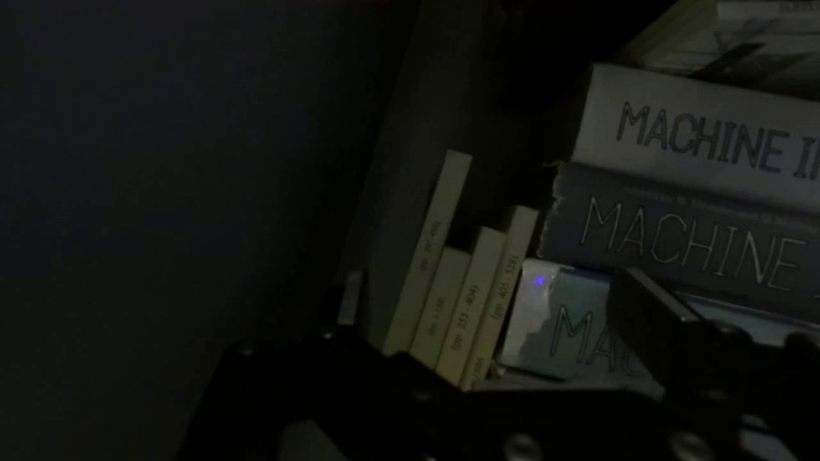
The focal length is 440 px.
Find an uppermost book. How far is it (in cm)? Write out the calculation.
Position in the image: (715, 138)
Edge pixels: (695, 188), (714, 84)
Span in the image = sqrt((714 - 695)^2 + (188 - 84)^2) = 106 px
Actual span: about 4.0 cm
Depth = focal length * actual span / span in the image = 440 * 4.0 / 106 = 16.6 cm
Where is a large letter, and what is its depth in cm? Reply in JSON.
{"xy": [593, 202], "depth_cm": 16.3}
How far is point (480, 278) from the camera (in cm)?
16.4
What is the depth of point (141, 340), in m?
0.11
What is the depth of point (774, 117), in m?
0.16
